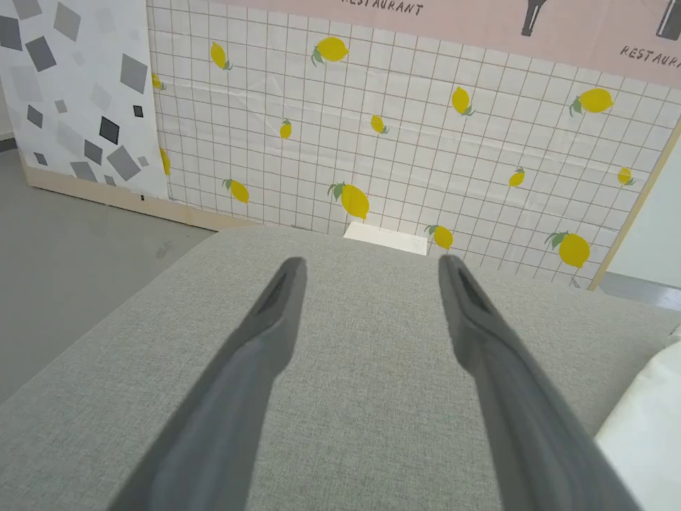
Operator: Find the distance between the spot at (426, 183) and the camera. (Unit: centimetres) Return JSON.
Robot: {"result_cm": 86.6}
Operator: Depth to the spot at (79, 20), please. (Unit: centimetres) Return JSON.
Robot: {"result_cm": 85.7}
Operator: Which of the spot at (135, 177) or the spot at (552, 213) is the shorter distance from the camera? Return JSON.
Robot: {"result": "spot at (552, 213)"}
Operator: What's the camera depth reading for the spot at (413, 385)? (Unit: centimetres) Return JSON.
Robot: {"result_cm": 25.2}
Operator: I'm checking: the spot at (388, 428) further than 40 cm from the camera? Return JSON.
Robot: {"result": false}
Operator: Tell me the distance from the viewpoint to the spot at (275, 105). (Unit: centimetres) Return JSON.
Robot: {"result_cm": 85.8}
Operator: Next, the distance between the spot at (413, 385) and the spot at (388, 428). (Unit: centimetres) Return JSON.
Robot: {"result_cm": 4.0}
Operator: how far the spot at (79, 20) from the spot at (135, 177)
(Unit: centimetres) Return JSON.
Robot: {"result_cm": 41.5}
